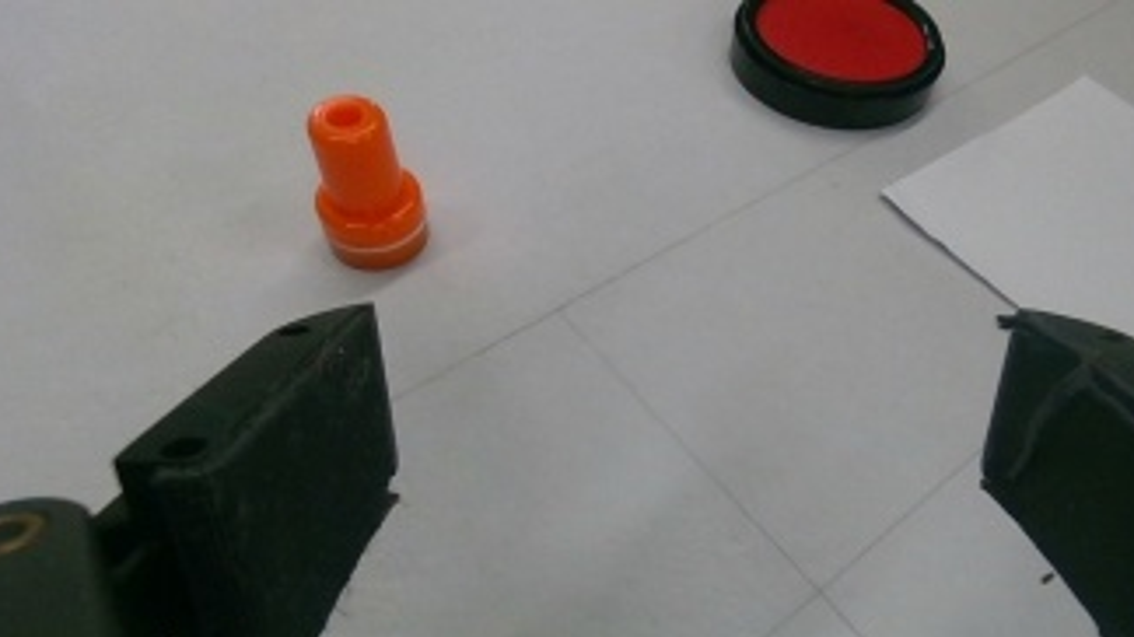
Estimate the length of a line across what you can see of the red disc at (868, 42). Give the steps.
Physical size ≈ 5.2 cm
Edges: (768, 42), (925, 42)
Size in the image = 925 − 768 = 157 px
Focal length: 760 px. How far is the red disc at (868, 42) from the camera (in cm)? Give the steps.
Distance from the camera = focal length × physical size / size in the image = 760 × 5.2 / 157 = 25.2 cm
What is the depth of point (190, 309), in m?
0.180
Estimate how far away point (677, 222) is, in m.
0.209
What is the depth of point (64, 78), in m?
0.221
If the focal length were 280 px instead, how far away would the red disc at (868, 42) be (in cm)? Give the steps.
Distance from the camera = focal length × physical size / size in the image = 280 × 5.2 / 157 = 9.3 cm
